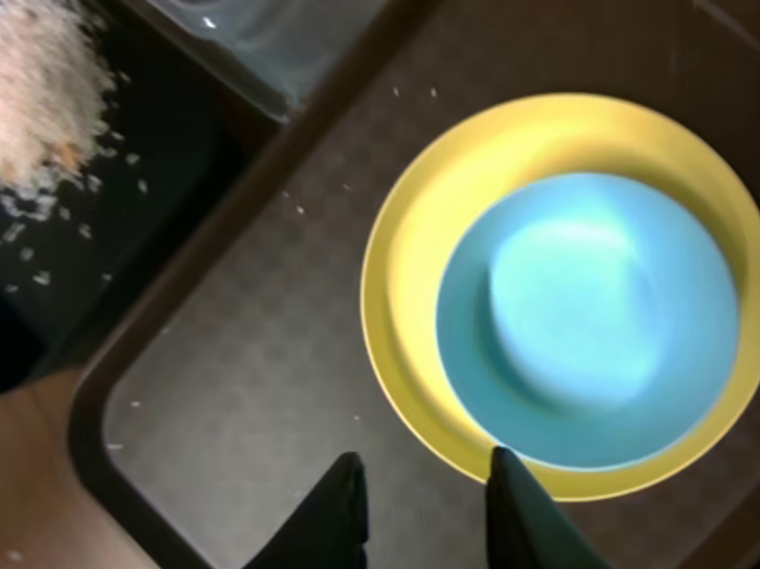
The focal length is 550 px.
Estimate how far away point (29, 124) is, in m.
0.303
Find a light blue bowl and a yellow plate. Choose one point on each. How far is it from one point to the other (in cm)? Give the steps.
Light blue bowl: at (590, 320), depth ≈ 25.4 cm
Yellow plate: at (544, 136), depth ≈ 25.4 cm
Difference across the image ≈ 8.9 cm
Depth difference = 25.4 - 25.4 = 0.0 cm
Distance = √(difference across the image² + depth difference²) = √(8.9² + 0.0²) = 8.9 cm
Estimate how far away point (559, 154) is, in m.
0.256
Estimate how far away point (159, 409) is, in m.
0.293
